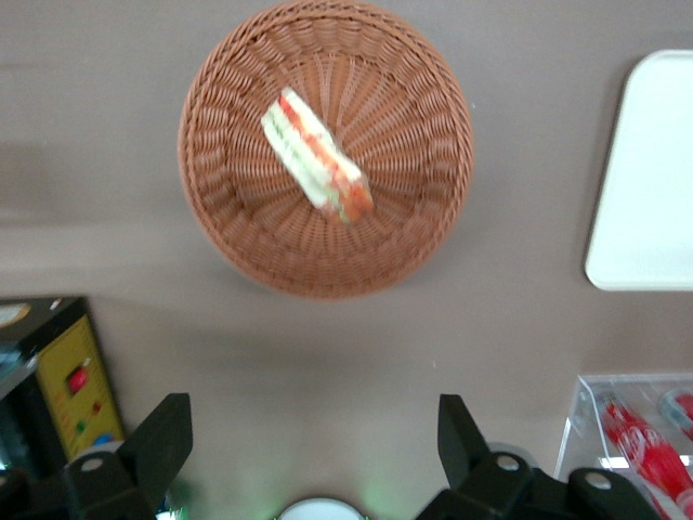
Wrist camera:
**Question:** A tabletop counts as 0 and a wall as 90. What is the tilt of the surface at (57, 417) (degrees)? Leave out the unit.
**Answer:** 90

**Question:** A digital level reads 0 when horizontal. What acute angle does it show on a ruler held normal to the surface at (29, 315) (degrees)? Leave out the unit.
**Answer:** 2

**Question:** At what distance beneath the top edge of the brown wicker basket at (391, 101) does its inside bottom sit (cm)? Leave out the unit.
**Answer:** 5

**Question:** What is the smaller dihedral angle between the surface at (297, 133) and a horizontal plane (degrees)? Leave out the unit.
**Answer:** 52

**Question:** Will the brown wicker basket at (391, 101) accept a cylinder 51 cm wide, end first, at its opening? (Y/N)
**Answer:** N.

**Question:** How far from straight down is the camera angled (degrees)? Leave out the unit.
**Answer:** 21

